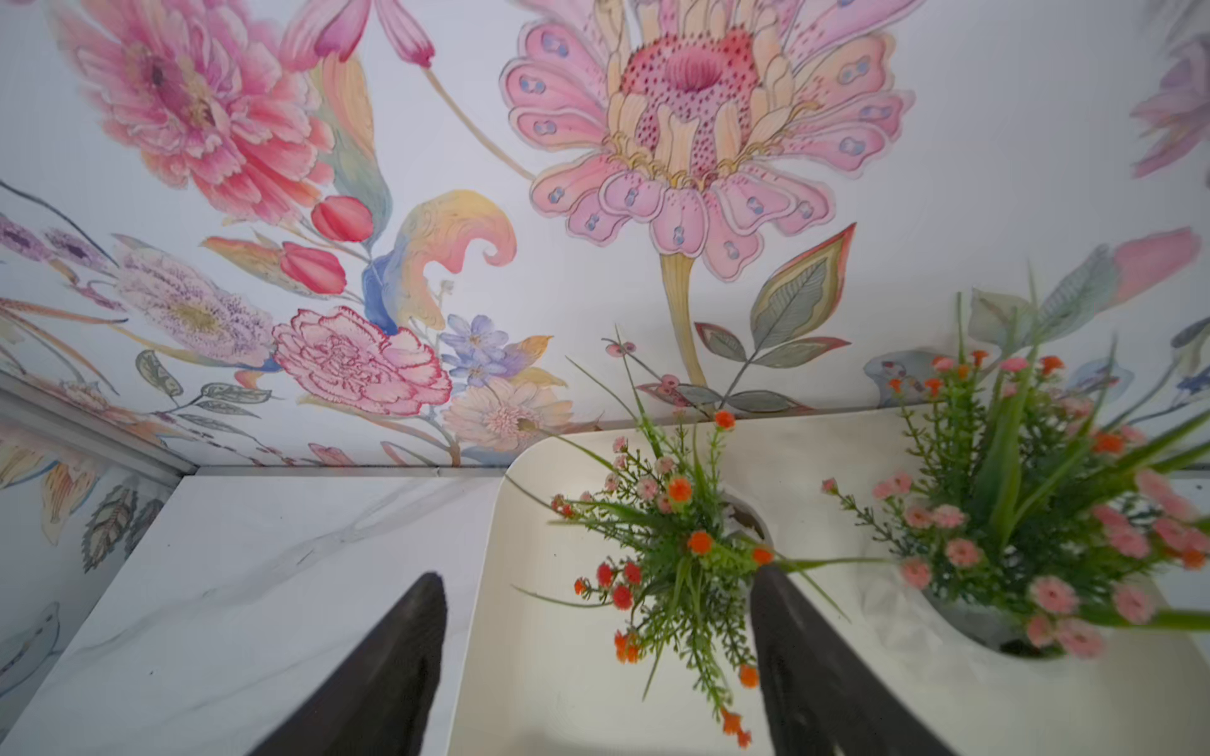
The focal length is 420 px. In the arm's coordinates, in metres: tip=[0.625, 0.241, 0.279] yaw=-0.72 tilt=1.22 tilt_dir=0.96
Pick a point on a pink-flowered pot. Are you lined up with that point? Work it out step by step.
Pink-flowered pot: pixel (1021, 523)
Spot straight below the gripper: (700, 716)
Gap right in the image: about 0.151 m
Gap up in the image: about 0.045 m
Image right, in the arm's axes = (cos(yaw), sin(yaw)) = (cos(-0.72), sin(-0.72)) = (0.752, -0.659)
Image up, in the arm's axes = (-sin(yaw), cos(yaw)) = (0.659, 0.752)
Move = gap right * image right + gap up * image up = 0.151 * (0.752, -0.659) + 0.045 * (0.659, 0.752) = (0.143, -0.066) m
Target = tip + move = (0.625, 0.241) + (0.143, -0.066) = (0.768, 0.175) m
Distance to move = sqrt(0.143^2 + (-0.066)^2) = 0.157 m
Lined up (within 0.02 m)? 0.157 >= 0.02, so no
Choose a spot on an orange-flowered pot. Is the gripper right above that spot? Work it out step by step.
Orange-flowered pot: pixel (681, 556)
Spot straight below the gripper: (700, 716)
Gap right in the image: about 0.013 m, after correcting for the viewing angle (in raw pixels, the point is left of the landing spot)
Gap up in the image: about 0.043 m
Image right, in the arm's axes = (cos(yaw), sin(yaw)) = (cos(-0.72), sin(-0.72)) = (0.752, -0.659)
Image up, in the arm's axes = (-sin(yaw), cos(yaw)) = (0.659, 0.752)
Move = gap right * image right + gap up * image up = 0.013 * (0.752, -0.659) + 0.043 * (0.659, 0.752) = (0.038, 0.024) m
Target = tip + move = (0.625, 0.241) + (0.038, 0.024) = (0.663, 0.265) m
Distance to move = sqrt(0.038^2 + 0.024^2) = 0.045 m
Lined up (within 0.02 m)? 0.045 >= 0.02, so no
